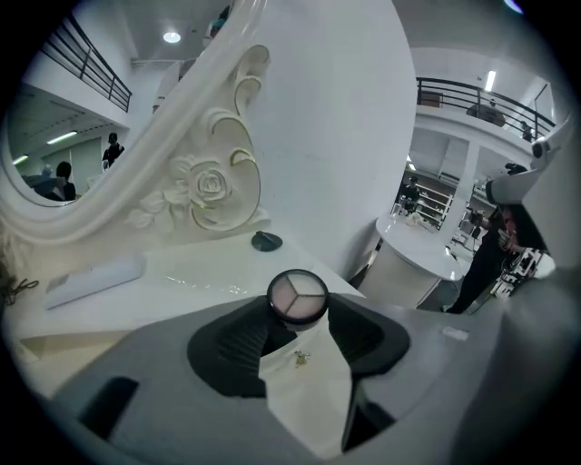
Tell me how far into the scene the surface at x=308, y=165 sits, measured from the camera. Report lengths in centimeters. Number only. 32.5
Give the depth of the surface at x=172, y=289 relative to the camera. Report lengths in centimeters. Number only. 12.1
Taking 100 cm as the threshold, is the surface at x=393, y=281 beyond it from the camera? nope
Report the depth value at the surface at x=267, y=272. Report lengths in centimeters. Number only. 18.3
